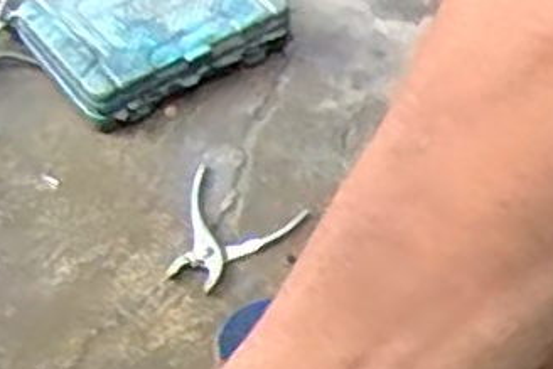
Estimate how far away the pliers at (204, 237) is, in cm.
96.4
